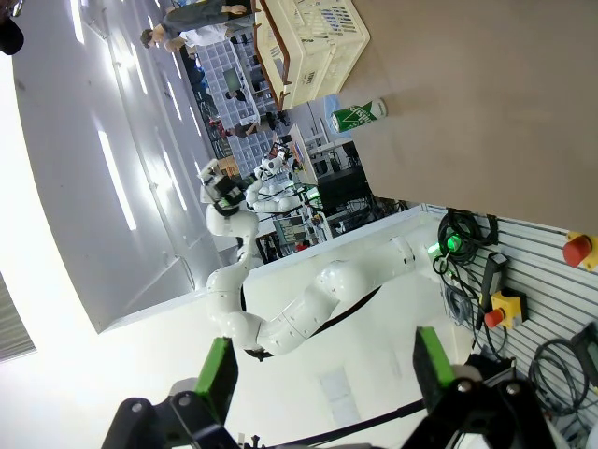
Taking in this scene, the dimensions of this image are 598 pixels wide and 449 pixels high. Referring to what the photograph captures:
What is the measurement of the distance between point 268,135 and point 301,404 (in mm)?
4379

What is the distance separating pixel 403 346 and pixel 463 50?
109.6 cm

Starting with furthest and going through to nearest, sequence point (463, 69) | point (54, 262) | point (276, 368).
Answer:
point (54, 262), point (276, 368), point (463, 69)

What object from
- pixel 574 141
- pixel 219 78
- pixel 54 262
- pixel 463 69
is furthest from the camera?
pixel 219 78

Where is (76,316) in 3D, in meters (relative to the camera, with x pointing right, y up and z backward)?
(-1.266, -0.487, -1.705)

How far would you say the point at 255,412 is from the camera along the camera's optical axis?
1221 millimetres

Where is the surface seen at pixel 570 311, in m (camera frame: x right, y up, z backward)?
(0.546, -0.148, -0.482)

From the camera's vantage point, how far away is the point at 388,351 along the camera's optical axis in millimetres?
1221

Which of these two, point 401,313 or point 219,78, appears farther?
point 219,78

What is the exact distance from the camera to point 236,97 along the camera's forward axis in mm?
4840

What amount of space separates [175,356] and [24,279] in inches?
49.89

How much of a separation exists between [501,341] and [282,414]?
2.835 feet

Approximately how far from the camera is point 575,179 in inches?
12.27

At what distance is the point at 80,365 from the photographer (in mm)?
1375

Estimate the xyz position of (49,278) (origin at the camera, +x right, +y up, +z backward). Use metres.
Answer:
(-1.456, -0.265, -1.689)

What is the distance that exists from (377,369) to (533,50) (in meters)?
1.198

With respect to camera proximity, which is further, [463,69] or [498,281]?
[498,281]

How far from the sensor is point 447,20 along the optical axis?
1.334 feet

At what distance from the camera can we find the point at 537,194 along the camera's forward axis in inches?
15.66

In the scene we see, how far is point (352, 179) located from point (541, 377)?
2.332 metres

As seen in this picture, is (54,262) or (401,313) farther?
(54,262)

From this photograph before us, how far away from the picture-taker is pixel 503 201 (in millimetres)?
490

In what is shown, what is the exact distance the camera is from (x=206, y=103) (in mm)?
4952
